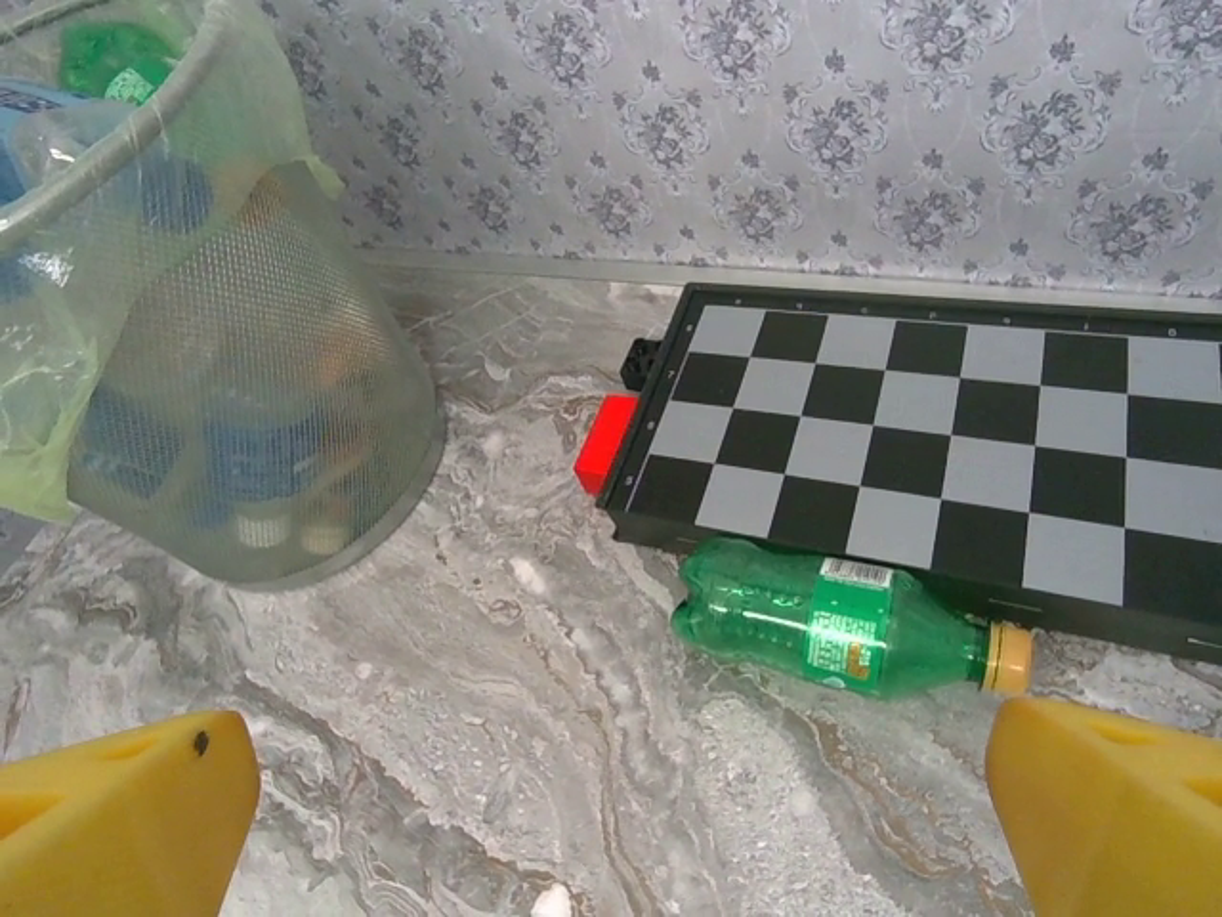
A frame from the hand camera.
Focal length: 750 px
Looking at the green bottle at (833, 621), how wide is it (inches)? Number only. 2.3
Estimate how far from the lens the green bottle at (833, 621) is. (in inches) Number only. 13.1
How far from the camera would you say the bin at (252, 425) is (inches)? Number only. 15.0
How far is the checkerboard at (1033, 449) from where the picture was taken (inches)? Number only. 14.7
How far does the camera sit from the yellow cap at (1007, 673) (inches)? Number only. 12.5
